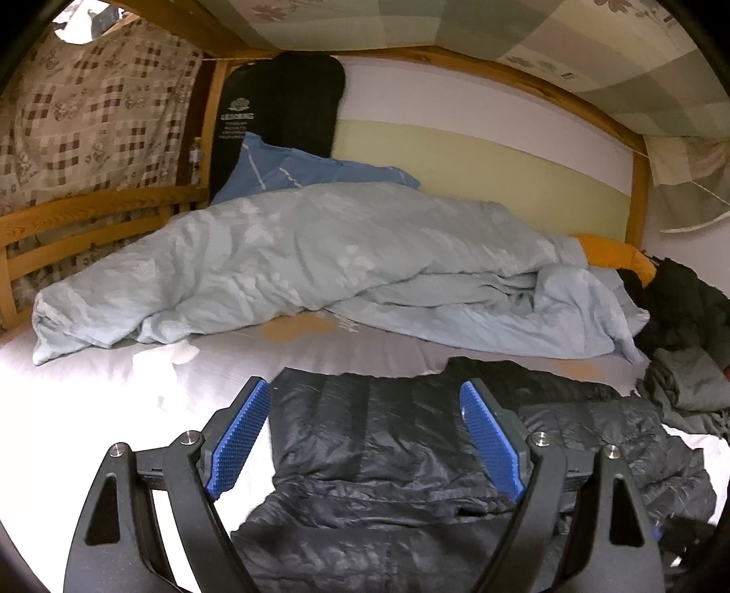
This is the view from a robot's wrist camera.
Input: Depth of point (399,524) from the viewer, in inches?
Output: 6.2
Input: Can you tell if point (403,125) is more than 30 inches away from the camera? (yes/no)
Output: Yes
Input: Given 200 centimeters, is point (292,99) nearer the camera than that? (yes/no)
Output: Yes
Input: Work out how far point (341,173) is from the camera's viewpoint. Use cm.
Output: 91.5
